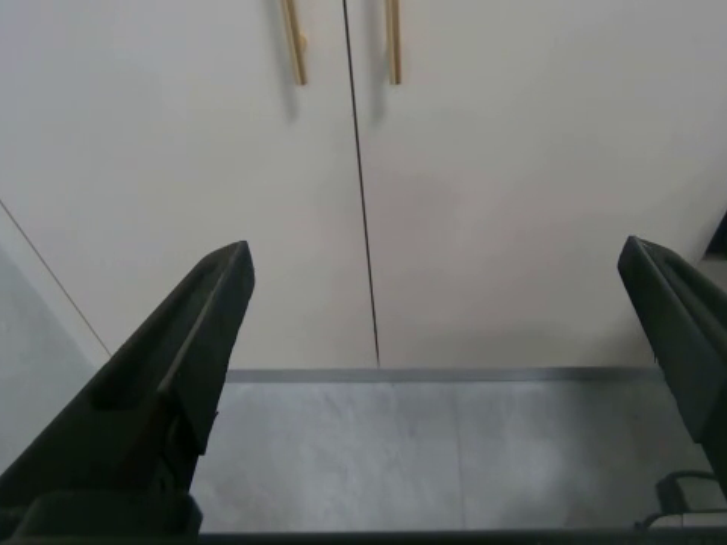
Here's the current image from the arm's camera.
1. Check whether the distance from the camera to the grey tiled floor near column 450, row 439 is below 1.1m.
yes
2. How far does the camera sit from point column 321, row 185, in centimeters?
48.2cm
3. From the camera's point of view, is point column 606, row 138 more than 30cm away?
yes
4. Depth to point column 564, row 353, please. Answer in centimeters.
64.2cm
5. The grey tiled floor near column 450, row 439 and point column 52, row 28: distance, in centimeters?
64.7cm
